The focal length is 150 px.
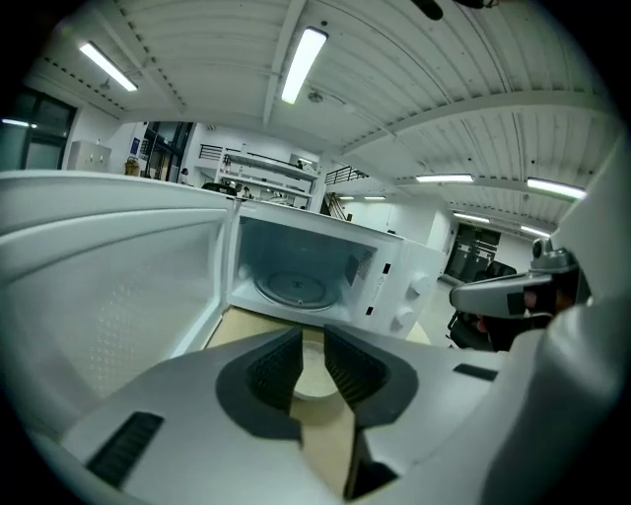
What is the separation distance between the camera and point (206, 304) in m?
0.233

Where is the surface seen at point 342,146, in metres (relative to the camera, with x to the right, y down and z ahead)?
(0.683, -2.620, 3.155)

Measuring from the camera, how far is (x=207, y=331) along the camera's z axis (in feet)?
0.716

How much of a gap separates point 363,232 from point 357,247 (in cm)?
14.2

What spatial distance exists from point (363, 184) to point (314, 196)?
8.661ft

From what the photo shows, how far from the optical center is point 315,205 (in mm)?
3441

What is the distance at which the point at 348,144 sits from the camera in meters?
3.005

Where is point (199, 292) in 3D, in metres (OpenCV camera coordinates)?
(-0.191, 0.065, 0.208)

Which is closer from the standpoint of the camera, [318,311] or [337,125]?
[318,311]

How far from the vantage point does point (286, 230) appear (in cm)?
50.4

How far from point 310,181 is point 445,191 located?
3.944m

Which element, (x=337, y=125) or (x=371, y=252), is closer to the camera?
(x=371, y=252)

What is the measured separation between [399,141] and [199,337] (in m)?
3.419

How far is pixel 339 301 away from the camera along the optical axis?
39.4 centimetres

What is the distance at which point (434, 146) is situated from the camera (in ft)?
6.421

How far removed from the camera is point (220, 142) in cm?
385.5

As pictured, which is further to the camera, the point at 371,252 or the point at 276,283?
the point at 276,283
